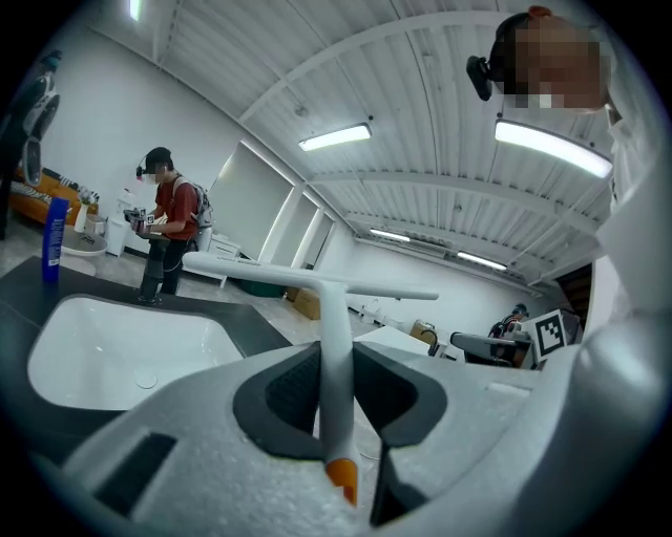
Question: which of the surface at (455, 218) and the surface at (405, 180) does the camera see from farther away
Answer in JSON.
Answer: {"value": "surface at (455, 218)"}

Question: Could you estimate how far the surface at (253, 181) is from the camera (meters)? Answer in JSON.
Answer: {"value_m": 2.8}

Question: Does the camera see the surface at (329, 178) from a shorter distance than the surface at (270, 122)? Answer in JSON.
Answer: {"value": false}

Question: I'd like the distance from the camera to the surface at (303, 313). [meters] Answer in JSON.
Answer: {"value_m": 3.1}

